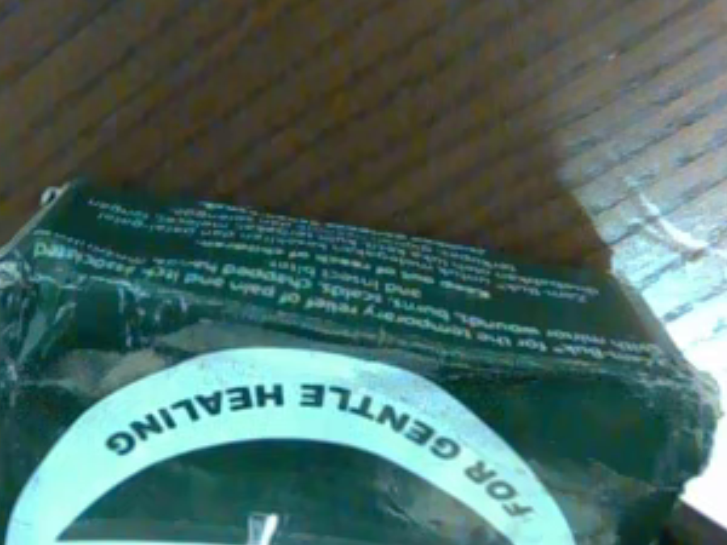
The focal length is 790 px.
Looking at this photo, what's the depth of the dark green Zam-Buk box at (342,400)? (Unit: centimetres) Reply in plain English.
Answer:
The distance between the lens and the dark green Zam-Buk box at (342,400) is 6.7 centimetres.
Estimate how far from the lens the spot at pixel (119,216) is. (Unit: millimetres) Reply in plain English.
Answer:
The spot at pixel (119,216) appears at a camera distance of 76 millimetres.
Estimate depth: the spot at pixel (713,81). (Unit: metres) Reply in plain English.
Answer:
The spot at pixel (713,81) appears at a camera distance of 0.085 metres.
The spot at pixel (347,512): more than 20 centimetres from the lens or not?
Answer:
No.
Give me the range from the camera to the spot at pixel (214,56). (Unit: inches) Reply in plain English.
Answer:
The spot at pixel (214,56) lies at roughly 3.2 inches from the camera.
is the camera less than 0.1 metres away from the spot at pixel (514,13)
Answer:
Yes.
